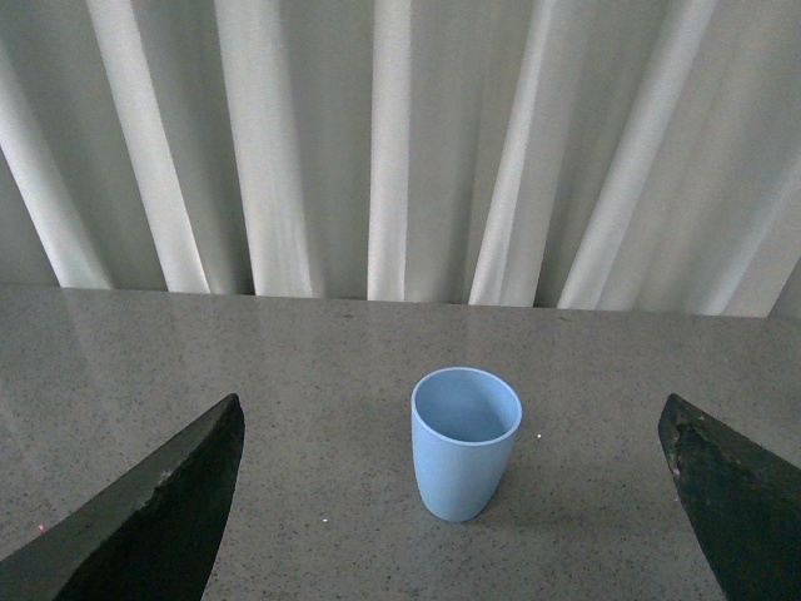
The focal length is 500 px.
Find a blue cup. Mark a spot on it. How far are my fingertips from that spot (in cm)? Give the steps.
Where the fingertips would meet: pixel (443, 413), depth ≈ 10.2 cm
Blue cup: pixel (466, 410), depth ≈ 40.5 cm
Ahead = object depth − fingertip depth = 40.5 − 10.2 = 30.3 cm
Right of the fingertips ≈ 4.5 cm
Down from the fingertips ≈ 6.1 cm
Total distance = √(ahead² + right² + down²) = √(30.3² + 4.5² + 6.1²) = 31.2 cm
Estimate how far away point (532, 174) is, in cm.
55.8
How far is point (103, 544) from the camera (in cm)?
6.2
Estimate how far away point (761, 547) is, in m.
0.075
